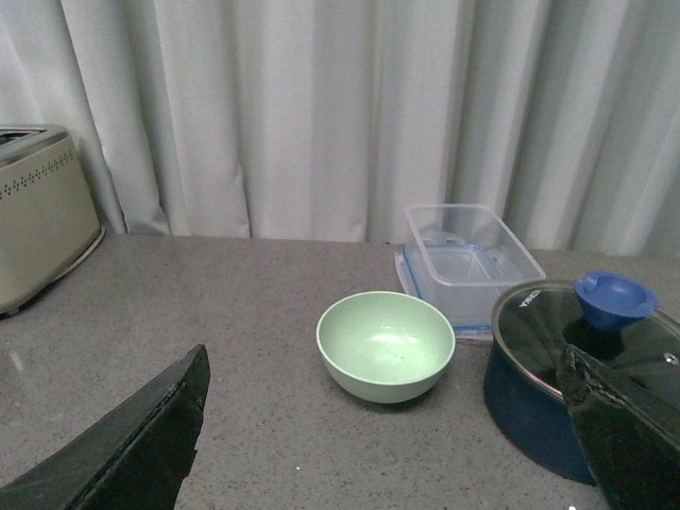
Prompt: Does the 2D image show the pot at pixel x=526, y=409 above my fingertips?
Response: No.

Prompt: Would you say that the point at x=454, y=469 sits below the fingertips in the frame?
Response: Yes.

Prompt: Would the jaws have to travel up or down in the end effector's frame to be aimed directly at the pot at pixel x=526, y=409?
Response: Go down.

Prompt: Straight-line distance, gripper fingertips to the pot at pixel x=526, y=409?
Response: It measures 29.8 cm.

